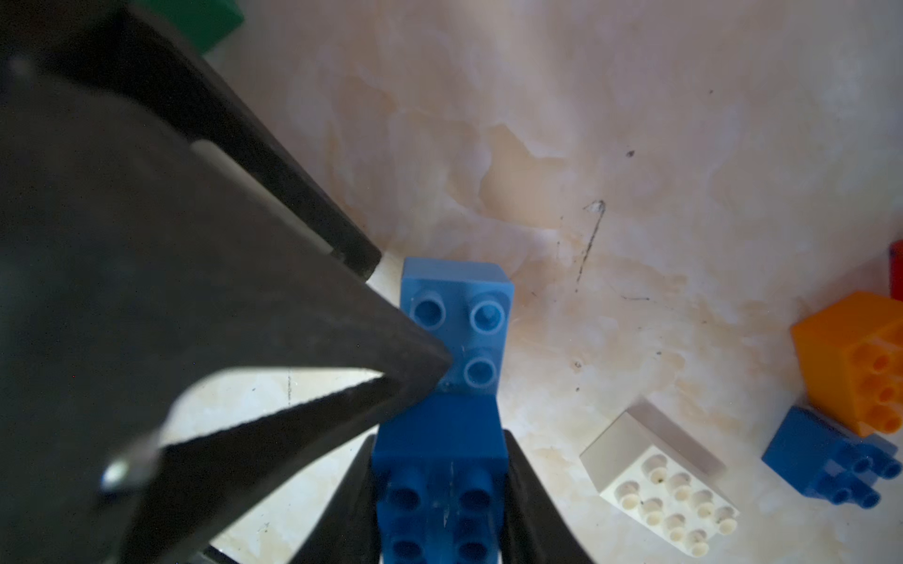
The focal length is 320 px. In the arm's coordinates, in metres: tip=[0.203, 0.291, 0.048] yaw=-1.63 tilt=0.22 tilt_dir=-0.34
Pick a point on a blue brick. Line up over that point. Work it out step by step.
Blue brick: at (810, 441)
Where the gripper would land: (444, 454)
Offset right in the image ≈ 0.172 m
Offset up in the image ≈ -0.033 m, after correcting for the viewing angle (in raw pixels, the point is above the landing spot)
Image right, in the arm's axes = (cos(yaw), sin(yaw)) = (cos(-1.63), sin(-1.63)) = (-0.059, -0.998)
Image up, in the arm's axes = (-sin(yaw), cos(yaw)) = (0.998, -0.059)
Move = offset right × image right + offset up × image up = 0.172 × (-0.059, -0.998) + (-0.033) × (0.998, -0.059) = (-0.043, -0.170) m
Target = tip + move = (0.203, 0.291) + (-0.043, -0.170) = (0.160, 0.121) m
Length of the move = √((-0.043)² + (-0.170)²) = 0.175 m
Already lined up (within 0.02 m)? 0.175 ≥ 0.02, so no
